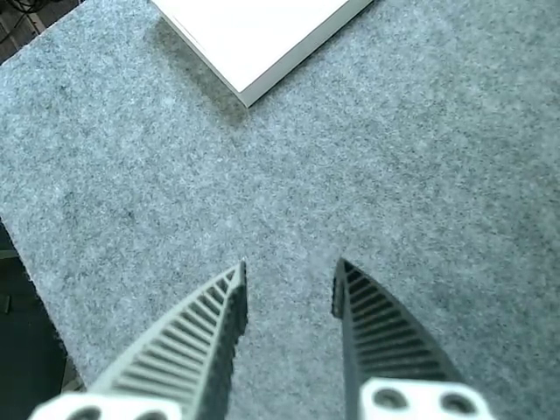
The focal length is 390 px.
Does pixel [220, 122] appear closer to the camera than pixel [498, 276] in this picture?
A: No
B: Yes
A
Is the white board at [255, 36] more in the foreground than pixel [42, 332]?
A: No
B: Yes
B
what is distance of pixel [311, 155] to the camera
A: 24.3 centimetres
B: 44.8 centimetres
A
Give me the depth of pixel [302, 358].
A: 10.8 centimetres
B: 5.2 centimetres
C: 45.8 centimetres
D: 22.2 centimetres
D
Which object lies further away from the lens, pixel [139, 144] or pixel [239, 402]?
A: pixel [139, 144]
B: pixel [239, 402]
A
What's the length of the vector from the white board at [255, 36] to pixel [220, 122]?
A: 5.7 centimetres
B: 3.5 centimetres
A
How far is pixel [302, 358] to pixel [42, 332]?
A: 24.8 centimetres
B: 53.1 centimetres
B
